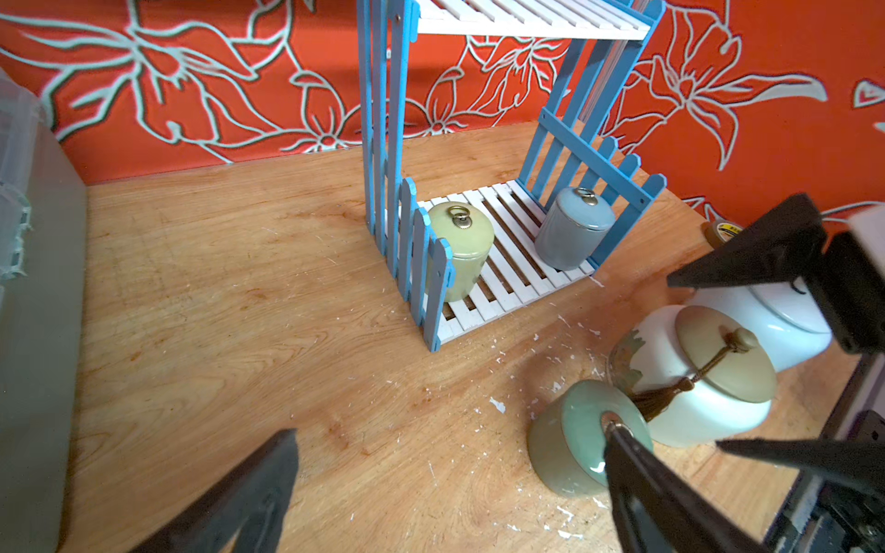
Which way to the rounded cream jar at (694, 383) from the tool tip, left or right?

It's right for the rounded cream jar at (694, 383).

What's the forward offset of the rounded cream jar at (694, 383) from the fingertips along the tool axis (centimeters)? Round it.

About 15 centimeters.

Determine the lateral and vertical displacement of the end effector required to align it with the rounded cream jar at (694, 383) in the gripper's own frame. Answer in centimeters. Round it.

It's 23 centimeters right and 13 centimeters down.

